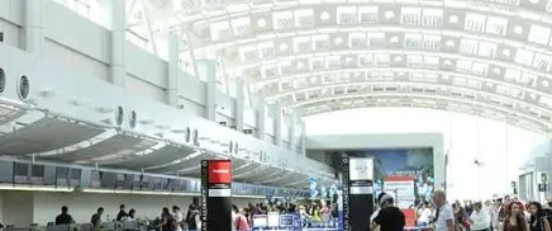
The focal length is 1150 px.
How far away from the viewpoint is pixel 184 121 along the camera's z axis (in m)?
42.3

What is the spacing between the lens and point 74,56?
3330cm

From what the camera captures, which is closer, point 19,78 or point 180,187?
point 19,78

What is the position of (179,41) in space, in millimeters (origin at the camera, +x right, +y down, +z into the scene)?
(-3853, -2951, 45991)

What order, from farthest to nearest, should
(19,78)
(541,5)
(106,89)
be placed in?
(541,5)
(106,89)
(19,78)

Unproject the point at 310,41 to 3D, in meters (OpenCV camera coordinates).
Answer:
(1.77, -3.77, 58.58)

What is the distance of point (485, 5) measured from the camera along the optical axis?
4464 cm

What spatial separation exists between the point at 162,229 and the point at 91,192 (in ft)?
19.0

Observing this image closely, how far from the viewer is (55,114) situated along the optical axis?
25.7 m

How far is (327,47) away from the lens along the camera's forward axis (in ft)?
196

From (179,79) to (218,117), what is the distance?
10014 millimetres

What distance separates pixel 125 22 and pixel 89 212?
6822 mm

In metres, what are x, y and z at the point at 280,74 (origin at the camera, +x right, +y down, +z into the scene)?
(0.26, -2.38, 66.67)

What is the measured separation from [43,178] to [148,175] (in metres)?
10.4

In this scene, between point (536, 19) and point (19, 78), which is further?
point (536, 19)

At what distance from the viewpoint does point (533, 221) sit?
19659 mm

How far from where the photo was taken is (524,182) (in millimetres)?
73747

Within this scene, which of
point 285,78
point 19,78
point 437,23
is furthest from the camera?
point 285,78

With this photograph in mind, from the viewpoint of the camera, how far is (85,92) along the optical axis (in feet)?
102

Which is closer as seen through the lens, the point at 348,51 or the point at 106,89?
the point at 106,89

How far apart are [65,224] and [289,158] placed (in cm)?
3737

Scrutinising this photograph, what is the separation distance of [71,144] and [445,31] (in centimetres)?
2782

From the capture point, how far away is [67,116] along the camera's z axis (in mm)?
28608
